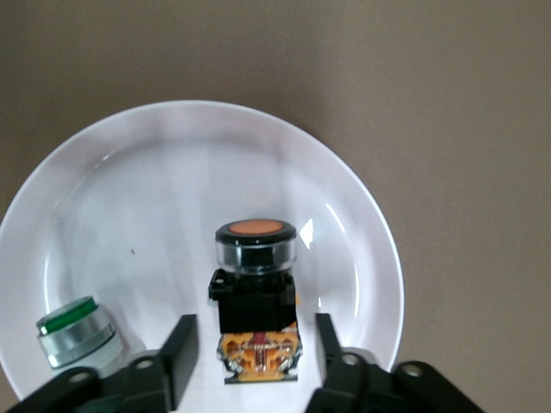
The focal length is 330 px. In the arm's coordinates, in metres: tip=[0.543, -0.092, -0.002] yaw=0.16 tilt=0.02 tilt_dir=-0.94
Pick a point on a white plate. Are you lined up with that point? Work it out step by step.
White plate: pixel (114, 221)
Going straight down, the gripper lands at: (255, 329)
Gap right in the picture ≈ -0.066 m
Gap up in the picture ≈ 0.054 m
Picture right, in the arm's axes = (cos(yaw), sin(yaw)) = (cos(0.16), sin(0.16)) = (0.987, 0.159)
Picture up, in the arm's axes = (-sin(yaw), cos(yaw)) = (-0.159, 0.987)
Move = gap right × picture right + gap up × picture up = -0.066 × (0.987, 0.159) + 0.054 × (-0.159, 0.987) = (-0.074, 0.043) m
New position = tip + move = (0.543, -0.092) + (-0.074, 0.043) = (0.469, -0.049) m
Length of the move = √((-0.074)² + 0.043²) = 0.086 m
Lined up (within 0.02 m)? 0.086 ≥ 0.02, so no
